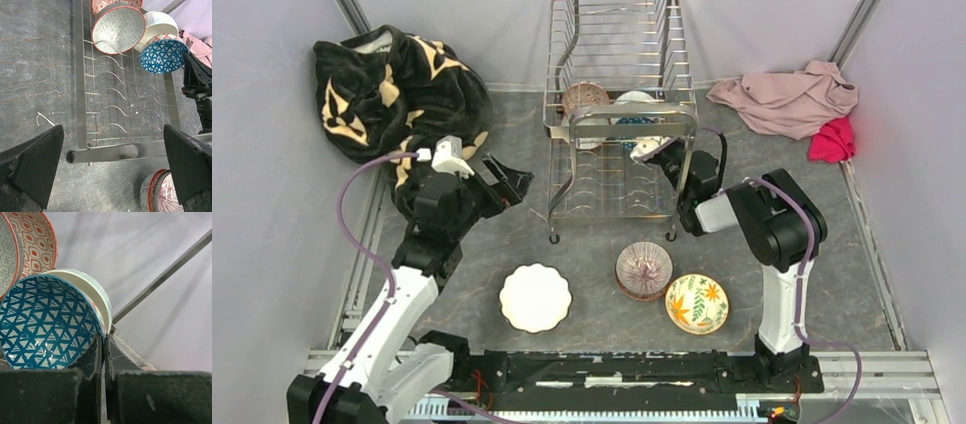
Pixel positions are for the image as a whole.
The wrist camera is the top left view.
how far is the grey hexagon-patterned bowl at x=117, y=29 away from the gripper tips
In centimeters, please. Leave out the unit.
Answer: 32.1
